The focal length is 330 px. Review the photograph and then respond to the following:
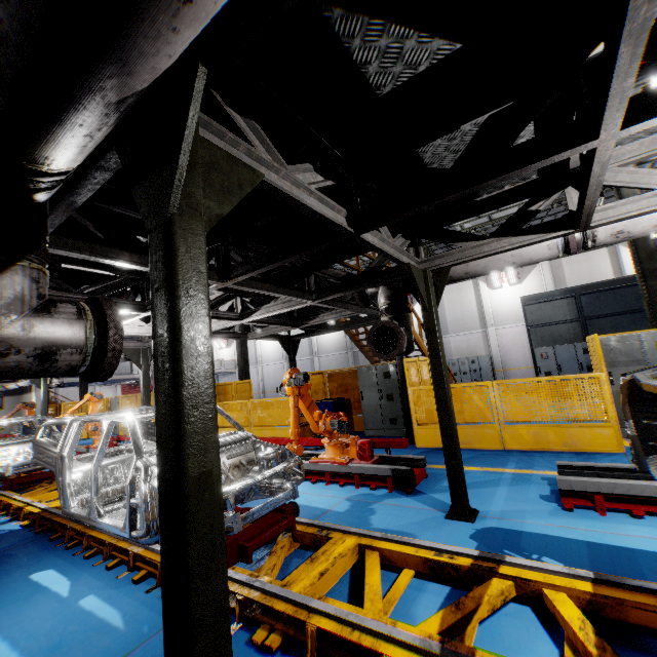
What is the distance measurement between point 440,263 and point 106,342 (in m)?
4.19

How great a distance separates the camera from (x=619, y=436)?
6.21 meters

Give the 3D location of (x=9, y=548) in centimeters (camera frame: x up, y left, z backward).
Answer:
(-335, 485, -500)

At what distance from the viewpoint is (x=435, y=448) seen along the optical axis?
26.4 feet

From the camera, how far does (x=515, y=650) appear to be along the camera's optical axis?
2.30 metres

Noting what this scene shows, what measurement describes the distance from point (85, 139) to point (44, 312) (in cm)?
102

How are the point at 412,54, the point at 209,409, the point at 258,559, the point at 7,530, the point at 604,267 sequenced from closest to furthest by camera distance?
the point at 209,409 → the point at 412,54 → the point at 258,559 → the point at 7,530 → the point at 604,267

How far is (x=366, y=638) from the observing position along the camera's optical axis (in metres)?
2.28

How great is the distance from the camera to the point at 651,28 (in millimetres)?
1938

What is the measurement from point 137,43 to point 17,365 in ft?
5.70

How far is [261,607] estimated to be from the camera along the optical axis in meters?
2.92

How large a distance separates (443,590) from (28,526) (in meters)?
7.05

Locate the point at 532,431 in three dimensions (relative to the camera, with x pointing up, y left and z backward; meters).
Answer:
(-2.19, -4.33, -6.98)

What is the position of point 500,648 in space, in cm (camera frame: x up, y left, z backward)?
(-227, -122, -233)

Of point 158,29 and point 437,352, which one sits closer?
point 158,29

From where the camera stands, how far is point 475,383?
7.63 meters

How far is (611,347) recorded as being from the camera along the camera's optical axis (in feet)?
23.9

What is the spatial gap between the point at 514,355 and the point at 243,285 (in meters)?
23.5

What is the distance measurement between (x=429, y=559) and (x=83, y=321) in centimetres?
353

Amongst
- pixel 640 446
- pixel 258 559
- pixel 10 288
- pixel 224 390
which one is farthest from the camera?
pixel 224 390

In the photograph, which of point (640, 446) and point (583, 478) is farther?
point (583, 478)

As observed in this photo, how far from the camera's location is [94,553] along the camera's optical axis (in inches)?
175

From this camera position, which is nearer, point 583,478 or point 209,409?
point 209,409
